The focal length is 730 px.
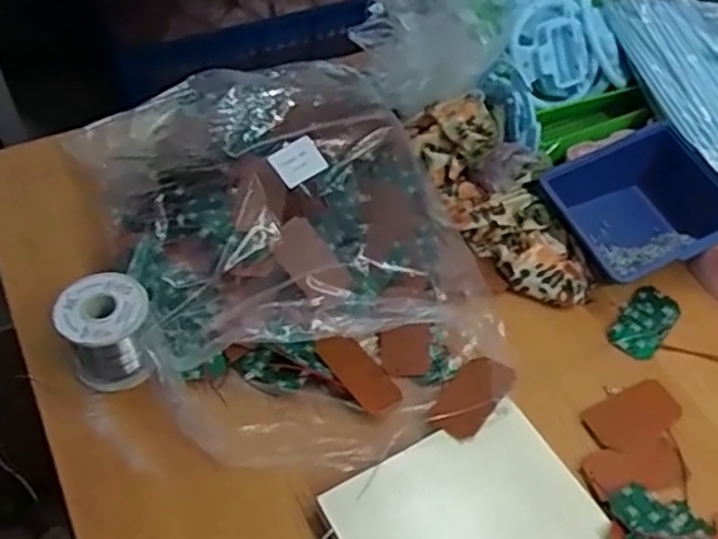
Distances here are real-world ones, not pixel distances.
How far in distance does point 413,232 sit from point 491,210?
0.263 feet

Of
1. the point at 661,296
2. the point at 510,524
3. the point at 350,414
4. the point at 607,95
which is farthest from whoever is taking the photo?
the point at 607,95

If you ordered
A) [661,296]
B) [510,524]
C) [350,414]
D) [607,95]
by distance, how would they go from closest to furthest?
[510,524] < [350,414] < [661,296] < [607,95]

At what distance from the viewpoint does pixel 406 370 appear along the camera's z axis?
0.568 meters

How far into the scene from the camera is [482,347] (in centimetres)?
56.3

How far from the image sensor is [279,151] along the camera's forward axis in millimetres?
564

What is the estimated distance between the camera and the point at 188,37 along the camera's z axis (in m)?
1.479

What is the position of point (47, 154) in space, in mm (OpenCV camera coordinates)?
(-286, -105, 672)

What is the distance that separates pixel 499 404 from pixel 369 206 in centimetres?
18.3

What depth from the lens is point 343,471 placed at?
493mm

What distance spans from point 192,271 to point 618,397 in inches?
13.31

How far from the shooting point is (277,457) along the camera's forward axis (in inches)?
20.02

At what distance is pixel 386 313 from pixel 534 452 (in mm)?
140

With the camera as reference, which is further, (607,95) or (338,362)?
(607,95)

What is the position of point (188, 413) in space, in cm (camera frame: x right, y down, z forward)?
(-12.2, 10.3, 52.5)

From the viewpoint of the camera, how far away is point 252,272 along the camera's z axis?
1.843 feet

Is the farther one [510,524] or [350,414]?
[350,414]

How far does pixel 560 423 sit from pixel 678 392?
103mm

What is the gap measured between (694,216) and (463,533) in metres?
0.393

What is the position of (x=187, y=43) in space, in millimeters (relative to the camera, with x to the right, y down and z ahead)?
(-350, -461, 1498)

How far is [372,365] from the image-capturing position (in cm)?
56.6

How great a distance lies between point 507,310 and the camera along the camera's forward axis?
595 millimetres

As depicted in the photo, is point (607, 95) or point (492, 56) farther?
point (607, 95)
